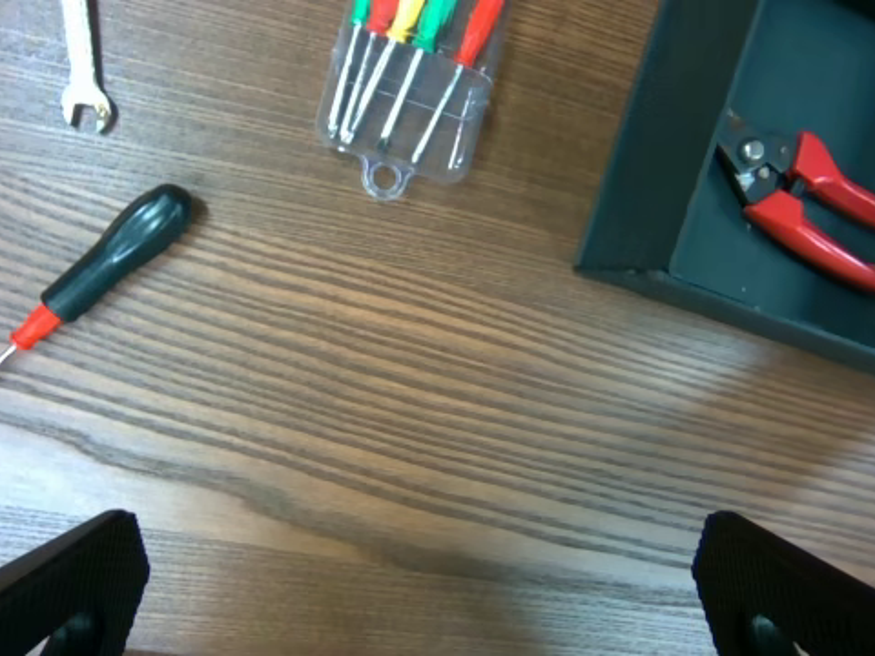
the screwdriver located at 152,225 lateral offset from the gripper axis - left: 12 centimeters
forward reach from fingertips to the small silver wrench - 20 centimeters
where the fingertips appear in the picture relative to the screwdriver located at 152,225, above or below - below
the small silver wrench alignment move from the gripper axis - left: 15 centimeters, then up: 5 centimeters
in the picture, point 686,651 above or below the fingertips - below
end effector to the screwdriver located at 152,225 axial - 17 centimeters
